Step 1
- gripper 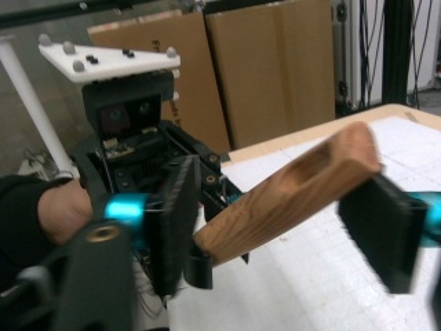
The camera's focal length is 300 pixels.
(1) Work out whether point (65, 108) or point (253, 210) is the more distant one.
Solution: point (65, 108)
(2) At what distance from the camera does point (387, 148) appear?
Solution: 492 mm
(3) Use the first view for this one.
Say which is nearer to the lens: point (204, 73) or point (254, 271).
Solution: point (254, 271)
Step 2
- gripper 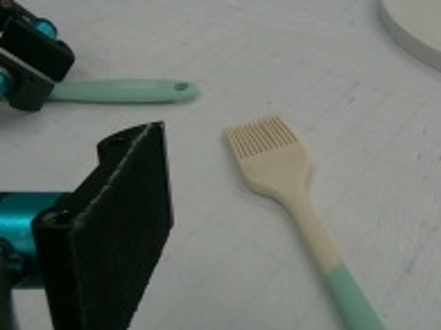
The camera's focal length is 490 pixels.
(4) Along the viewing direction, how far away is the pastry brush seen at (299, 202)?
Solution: 203 mm
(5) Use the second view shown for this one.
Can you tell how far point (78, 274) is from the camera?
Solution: 69 mm
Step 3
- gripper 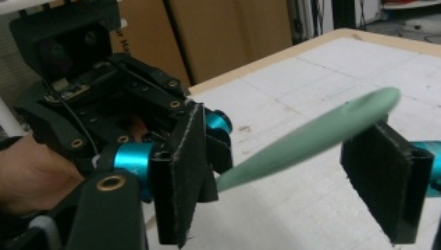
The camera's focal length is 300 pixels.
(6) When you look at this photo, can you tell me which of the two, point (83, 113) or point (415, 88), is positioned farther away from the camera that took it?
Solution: point (415, 88)
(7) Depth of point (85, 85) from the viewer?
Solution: 183 mm
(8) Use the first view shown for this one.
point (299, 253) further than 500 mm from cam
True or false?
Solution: false
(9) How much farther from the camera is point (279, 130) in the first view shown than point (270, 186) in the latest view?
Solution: 1686 mm
